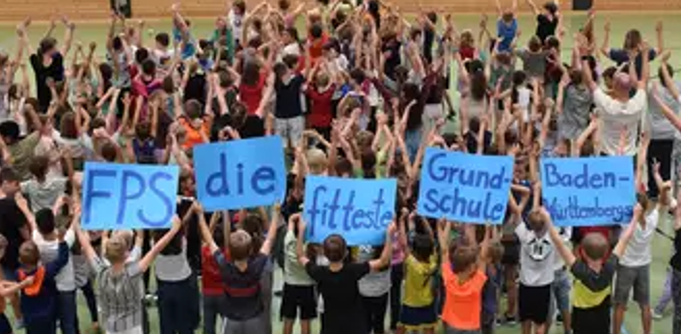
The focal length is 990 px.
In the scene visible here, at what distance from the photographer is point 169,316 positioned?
857cm

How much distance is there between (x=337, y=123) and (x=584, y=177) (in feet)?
9.94

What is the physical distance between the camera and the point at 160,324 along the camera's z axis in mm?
8701

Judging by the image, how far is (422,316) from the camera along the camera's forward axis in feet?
27.2

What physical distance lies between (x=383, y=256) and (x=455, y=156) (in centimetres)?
100

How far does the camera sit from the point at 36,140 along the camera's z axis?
10.1m

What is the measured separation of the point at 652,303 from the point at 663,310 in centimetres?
28

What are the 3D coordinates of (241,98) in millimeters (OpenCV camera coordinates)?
(-1184, -824, 11937)

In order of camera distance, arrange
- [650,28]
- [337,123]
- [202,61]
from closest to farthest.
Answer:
1. [337,123]
2. [202,61]
3. [650,28]

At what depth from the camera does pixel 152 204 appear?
784 centimetres

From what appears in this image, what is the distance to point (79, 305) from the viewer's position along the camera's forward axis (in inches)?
391

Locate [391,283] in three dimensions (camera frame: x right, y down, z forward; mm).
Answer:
(441, 1006, 8629)

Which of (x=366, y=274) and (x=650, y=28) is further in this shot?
(x=650, y=28)

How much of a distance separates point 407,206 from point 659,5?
19.9 meters

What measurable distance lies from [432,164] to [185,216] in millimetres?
2108

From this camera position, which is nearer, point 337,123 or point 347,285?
point 347,285

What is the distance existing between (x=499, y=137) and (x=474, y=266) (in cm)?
239

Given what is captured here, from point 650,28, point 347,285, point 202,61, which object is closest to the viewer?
point 347,285

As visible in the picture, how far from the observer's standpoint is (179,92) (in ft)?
40.4

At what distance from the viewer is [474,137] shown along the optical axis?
35.3 feet

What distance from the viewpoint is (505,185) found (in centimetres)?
788

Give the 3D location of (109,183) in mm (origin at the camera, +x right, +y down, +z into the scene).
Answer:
(-1816, 129, 7832)

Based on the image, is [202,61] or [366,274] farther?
[202,61]
